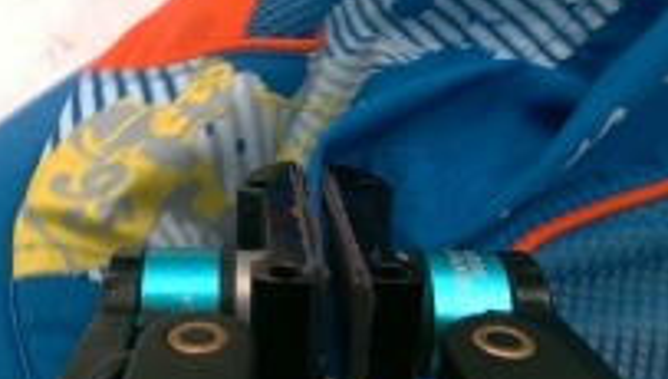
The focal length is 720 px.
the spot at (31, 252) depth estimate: 10.7 cm
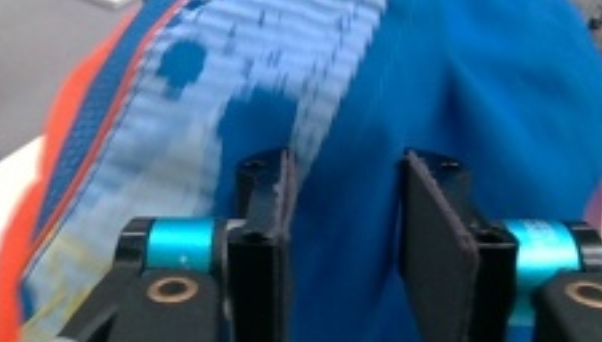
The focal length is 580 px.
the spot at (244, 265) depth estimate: 7.7 cm
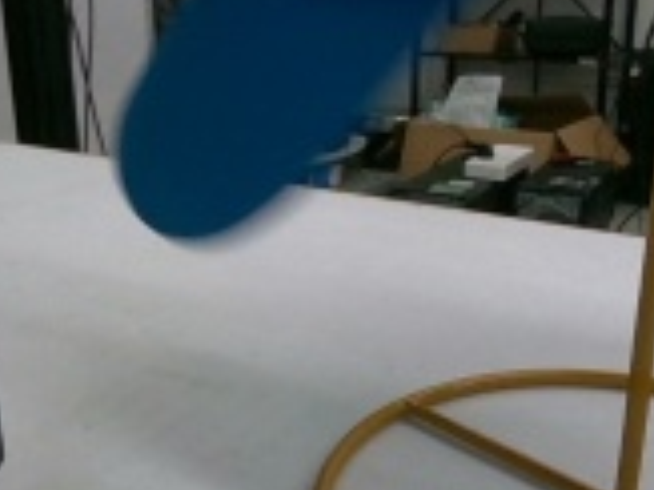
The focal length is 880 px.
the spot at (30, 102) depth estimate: 116.1 cm
